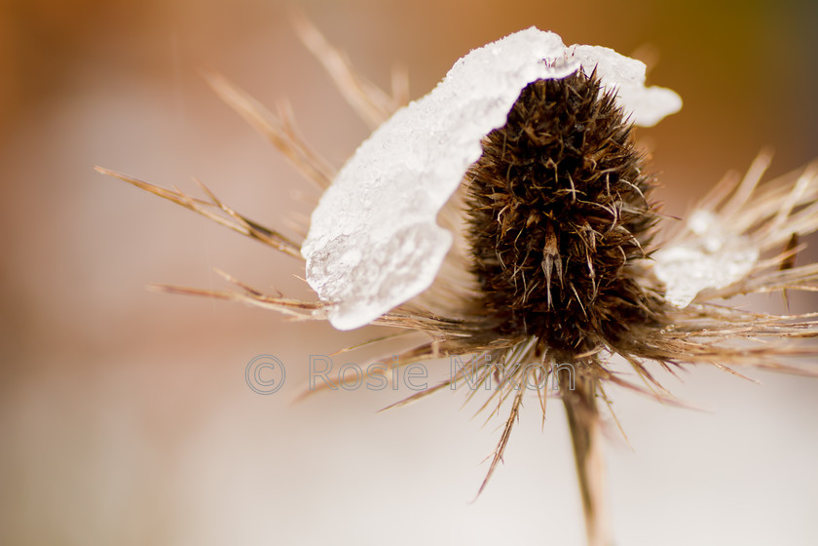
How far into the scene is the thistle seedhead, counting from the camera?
73 millimetres.
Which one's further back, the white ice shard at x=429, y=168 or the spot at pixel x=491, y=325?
The spot at pixel x=491, y=325.
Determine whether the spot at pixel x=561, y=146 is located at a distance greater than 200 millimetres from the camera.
No.
